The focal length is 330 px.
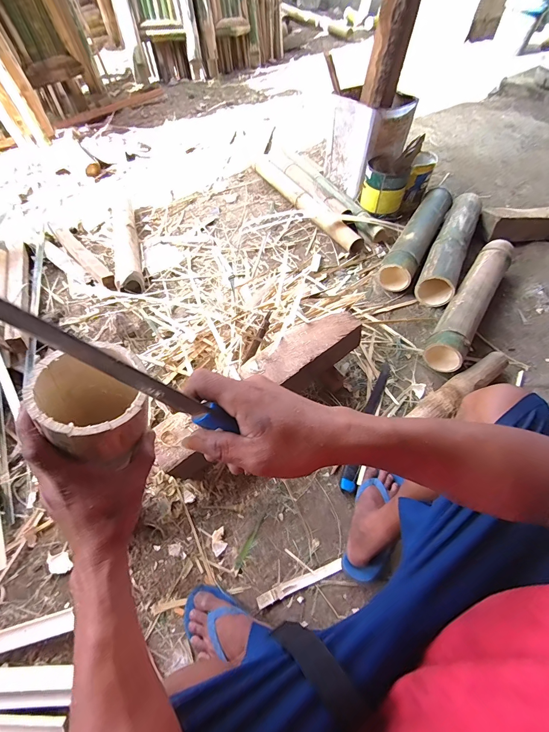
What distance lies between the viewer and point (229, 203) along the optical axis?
5.003 ft

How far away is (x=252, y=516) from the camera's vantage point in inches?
30.38

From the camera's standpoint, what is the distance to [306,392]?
917 mm

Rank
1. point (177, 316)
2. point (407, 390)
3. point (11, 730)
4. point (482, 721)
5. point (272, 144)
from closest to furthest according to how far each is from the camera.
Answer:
point (482, 721) < point (11, 730) < point (407, 390) < point (177, 316) < point (272, 144)

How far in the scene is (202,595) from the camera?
0.674m

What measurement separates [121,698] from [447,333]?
939 millimetres

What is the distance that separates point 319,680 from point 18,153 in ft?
8.981

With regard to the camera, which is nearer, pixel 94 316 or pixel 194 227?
pixel 94 316

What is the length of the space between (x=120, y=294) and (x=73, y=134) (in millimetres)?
1620

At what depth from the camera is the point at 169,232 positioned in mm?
1427

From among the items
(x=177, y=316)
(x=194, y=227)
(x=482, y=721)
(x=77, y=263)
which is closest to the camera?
(x=482, y=721)

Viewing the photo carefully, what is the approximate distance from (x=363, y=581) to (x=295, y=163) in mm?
1729

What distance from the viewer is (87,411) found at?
1.322 feet

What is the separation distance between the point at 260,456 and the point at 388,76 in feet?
5.248

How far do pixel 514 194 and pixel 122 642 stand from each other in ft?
6.985

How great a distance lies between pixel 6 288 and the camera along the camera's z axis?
110.0 cm

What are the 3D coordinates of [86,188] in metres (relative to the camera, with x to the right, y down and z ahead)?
(-0.962, -0.911, 1.674)

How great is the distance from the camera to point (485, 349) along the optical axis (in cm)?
103.7

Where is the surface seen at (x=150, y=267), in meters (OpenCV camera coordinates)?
(-0.474, -0.378, 1.249)

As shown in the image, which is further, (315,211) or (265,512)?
(315,211)

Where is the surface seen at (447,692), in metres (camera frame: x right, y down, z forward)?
(0.152, 0.286, 0.286)

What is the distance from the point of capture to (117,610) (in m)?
0.279

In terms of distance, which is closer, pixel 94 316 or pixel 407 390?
pixel 407 390
